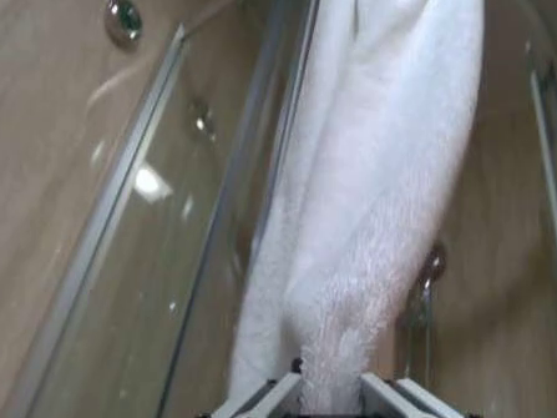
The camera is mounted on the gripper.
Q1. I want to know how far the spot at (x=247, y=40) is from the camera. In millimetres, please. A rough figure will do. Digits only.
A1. 1048

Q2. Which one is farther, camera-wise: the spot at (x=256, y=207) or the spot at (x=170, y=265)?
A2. spot at (x=170, y=265)

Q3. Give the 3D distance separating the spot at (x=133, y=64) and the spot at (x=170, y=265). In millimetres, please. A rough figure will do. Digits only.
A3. 401

